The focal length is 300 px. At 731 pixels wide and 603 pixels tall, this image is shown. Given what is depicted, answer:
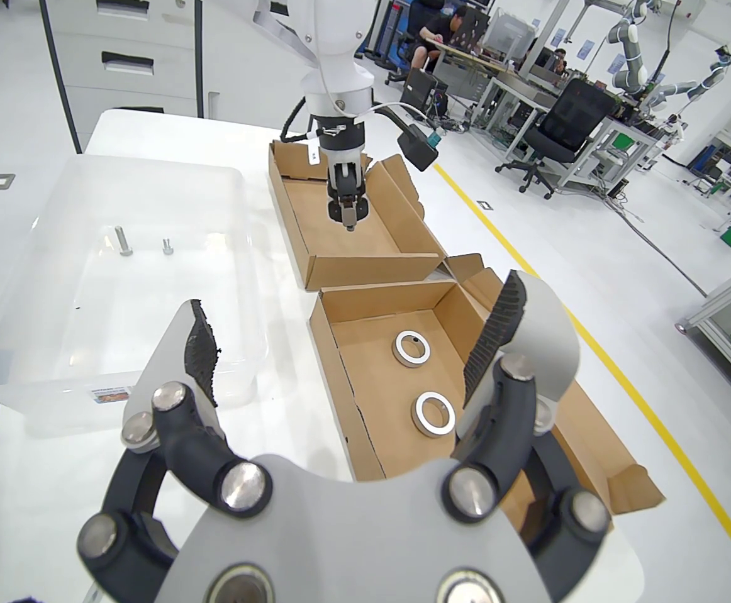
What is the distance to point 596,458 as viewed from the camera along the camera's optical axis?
1.542 feet

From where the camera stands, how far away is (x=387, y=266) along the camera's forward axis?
0.450 meters

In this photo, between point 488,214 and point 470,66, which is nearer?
point 488,214

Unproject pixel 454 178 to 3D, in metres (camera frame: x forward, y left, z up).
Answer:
(2.696, -0.789, 1.124)

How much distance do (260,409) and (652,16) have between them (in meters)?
5.295

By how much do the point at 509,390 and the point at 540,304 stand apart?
3.0 centimetres

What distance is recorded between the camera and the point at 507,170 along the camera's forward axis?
325.8cm

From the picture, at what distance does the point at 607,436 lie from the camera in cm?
48.2

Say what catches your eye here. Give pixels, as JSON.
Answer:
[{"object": "clear plastic bin", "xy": [50, 288]}]

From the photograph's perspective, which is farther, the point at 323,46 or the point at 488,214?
the point at 488,214

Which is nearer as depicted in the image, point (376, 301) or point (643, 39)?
point (376, 301)

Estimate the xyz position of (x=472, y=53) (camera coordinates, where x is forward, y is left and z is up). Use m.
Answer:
(3.413, -1.298, 3.029)

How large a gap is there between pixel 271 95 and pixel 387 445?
1.087m

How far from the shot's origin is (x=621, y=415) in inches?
59.82

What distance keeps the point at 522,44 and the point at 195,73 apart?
15.595 ft

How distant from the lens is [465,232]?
2.121 meters

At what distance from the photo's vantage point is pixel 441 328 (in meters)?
0.466

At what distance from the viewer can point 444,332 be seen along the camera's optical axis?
18.22 inches
